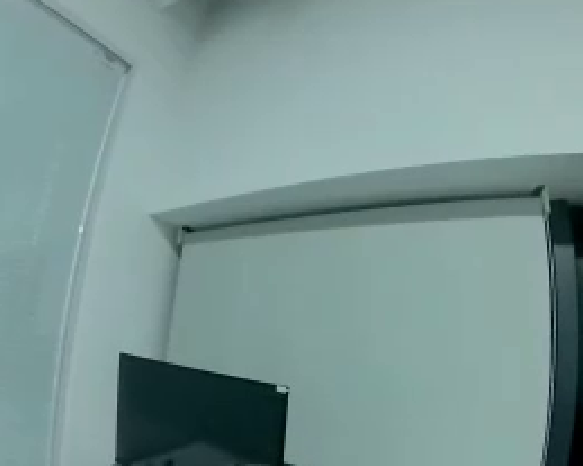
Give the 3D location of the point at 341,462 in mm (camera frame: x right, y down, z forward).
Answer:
(165, 658, 857)

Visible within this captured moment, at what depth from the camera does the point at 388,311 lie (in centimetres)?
96.7

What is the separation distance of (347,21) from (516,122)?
2.600 ft

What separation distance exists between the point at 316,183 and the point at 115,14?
4.207ft

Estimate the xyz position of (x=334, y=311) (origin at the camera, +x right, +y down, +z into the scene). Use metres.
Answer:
(0.136, 0.241, 1.038)

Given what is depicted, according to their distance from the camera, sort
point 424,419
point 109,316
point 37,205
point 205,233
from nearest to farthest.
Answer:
point 424,419 < point 37,205 < point 109,316 < point 205,233

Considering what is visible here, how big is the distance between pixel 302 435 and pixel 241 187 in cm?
85.2

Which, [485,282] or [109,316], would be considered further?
[109,316]

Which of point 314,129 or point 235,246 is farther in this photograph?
point 235,246

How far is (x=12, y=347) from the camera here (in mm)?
837

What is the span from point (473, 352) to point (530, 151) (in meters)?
0.535

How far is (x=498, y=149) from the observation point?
0.856 meters

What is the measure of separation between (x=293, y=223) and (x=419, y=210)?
42.4 cm

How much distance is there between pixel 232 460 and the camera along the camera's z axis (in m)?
0.638

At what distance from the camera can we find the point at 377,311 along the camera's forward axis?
3.219 feet

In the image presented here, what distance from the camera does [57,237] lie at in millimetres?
1053

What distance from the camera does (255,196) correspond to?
117.3 centimetres

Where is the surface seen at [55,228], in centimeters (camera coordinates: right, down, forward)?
(-84.1, -4.2, 105.1)

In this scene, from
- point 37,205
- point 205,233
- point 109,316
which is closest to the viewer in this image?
point 37,205

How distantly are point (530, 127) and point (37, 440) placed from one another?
1801 millimetres

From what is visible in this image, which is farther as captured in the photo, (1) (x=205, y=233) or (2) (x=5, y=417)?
(1) (x=205, y=233)

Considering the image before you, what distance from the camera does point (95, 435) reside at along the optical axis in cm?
100.3

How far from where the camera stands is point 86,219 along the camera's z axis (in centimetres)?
115.9
